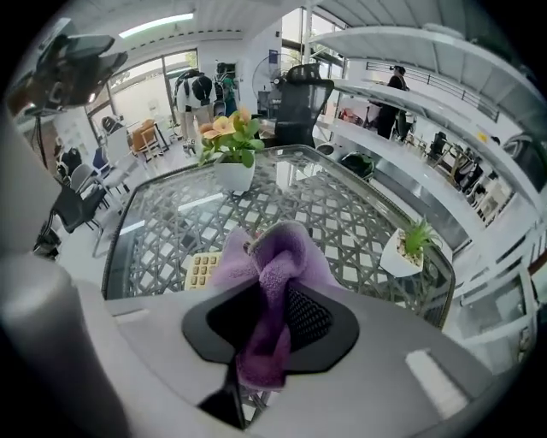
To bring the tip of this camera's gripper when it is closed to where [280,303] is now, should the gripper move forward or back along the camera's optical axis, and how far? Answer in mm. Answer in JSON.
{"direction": "back", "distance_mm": 21}

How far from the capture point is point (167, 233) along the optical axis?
19.9 cm

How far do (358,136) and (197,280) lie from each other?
1224 mm

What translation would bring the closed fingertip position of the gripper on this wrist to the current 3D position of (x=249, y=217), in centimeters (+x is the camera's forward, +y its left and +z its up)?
(13.1, 3.8, 4.5)

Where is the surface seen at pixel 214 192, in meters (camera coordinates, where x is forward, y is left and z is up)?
(0.284, 0.139, 0.050)

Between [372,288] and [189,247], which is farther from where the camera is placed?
[189,247]

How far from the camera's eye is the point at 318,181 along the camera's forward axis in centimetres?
32.3

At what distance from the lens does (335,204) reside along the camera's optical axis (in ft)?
0.87

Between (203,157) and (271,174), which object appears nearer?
(203,157)

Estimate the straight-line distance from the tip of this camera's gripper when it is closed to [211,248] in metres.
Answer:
0.12

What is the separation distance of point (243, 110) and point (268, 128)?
9.217 feet

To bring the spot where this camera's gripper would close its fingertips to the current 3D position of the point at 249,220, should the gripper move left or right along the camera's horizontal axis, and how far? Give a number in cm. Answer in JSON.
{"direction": "left", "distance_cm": 3.9}

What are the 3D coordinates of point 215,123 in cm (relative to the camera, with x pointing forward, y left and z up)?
(19.1, 10.4, 16.1)

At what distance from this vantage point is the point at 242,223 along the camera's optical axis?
0.23 metres

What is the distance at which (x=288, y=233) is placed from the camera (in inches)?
3.84

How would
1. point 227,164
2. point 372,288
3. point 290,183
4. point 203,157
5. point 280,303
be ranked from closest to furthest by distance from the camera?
point 280,303 < point 372,288 < point 203,157 < point 227,164 < point 290,183

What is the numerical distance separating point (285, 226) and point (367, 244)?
0.19 metres

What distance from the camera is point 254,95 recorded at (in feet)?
9.11

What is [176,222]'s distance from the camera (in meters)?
0.22

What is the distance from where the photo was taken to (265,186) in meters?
0.30

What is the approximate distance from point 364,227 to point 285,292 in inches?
8.59

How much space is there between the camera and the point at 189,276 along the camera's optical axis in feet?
0.43

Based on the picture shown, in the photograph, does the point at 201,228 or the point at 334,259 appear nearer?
the point at 334,259

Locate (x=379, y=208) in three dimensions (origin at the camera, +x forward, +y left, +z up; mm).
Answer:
(255, -251, 12)

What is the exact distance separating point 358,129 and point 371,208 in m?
1.26

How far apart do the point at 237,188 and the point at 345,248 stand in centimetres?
23.6

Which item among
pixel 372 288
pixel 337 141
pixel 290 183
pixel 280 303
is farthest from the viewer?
pixel 337 141
